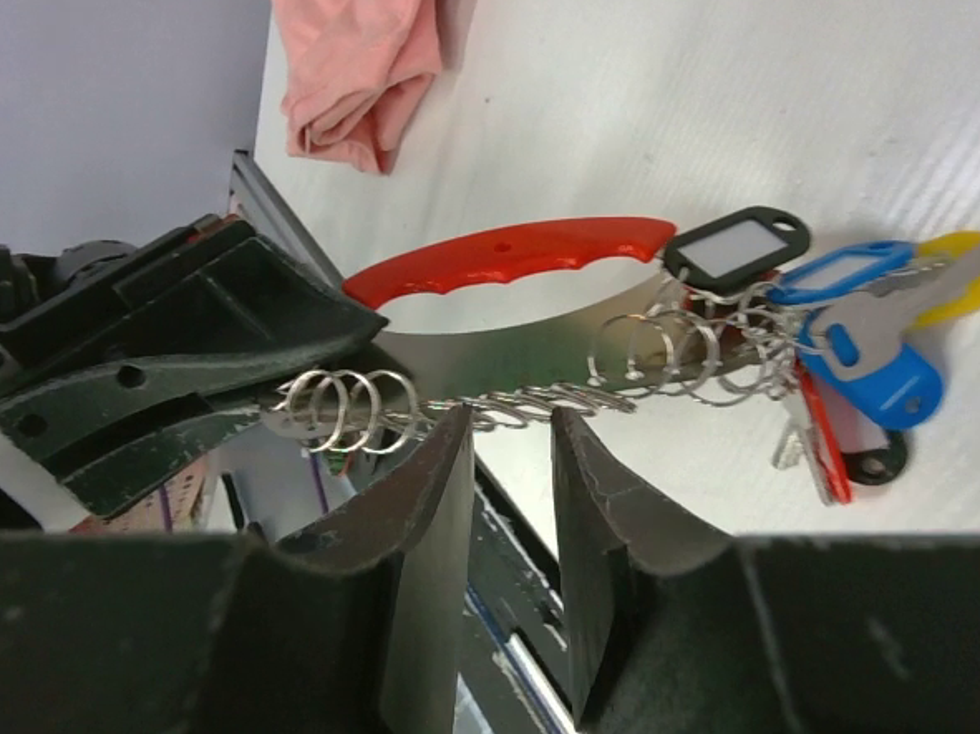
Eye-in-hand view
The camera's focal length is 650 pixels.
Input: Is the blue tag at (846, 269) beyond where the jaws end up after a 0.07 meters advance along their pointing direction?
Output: no
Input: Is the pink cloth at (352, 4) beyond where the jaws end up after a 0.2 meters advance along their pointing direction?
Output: yes
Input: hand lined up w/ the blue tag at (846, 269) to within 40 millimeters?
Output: no
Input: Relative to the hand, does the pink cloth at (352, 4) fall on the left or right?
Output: I'd say left.
